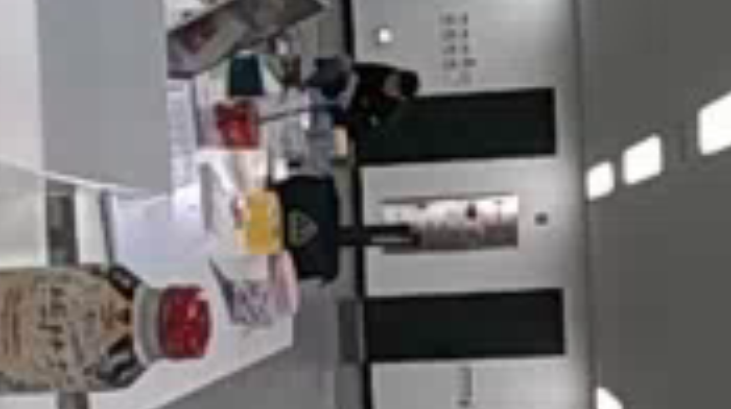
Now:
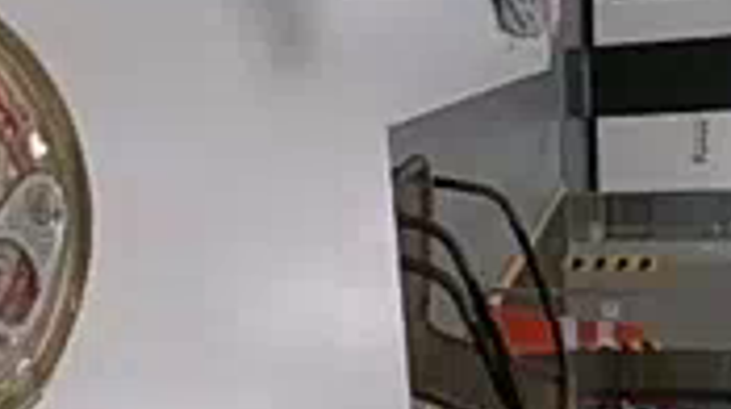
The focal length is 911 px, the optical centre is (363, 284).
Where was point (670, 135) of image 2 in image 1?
[437, 380]
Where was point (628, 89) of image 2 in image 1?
[399, 338]
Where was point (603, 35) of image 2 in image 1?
[374, 287]
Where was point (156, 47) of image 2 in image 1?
out of view
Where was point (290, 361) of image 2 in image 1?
out of view
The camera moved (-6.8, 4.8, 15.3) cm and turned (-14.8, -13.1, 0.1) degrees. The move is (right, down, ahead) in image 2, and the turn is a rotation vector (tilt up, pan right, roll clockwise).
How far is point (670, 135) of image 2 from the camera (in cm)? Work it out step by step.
Same point in image 1: (437, 380)
Lens distortion: small
Without the rotation = (437, 380) rotated by (14.8, 13.1, -0.1) degrees = (657, 141)
Shift in x = 657 - 670 = -13 px
Pixels from centre = 657 - 363 = 294 px
Depth = (focal length * move right - pixels from centre * move ahead) / shift = (911 * (-6.8) - 294 * 15.3) / (-13) = (-6194.8 - 4498.2) / (-13) = -10693 / (-13) = 822.5 cm
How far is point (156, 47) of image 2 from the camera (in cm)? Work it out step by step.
Same point in image 1: out of view, so can't triangulate
Estimated depth ~ 26.7 cm
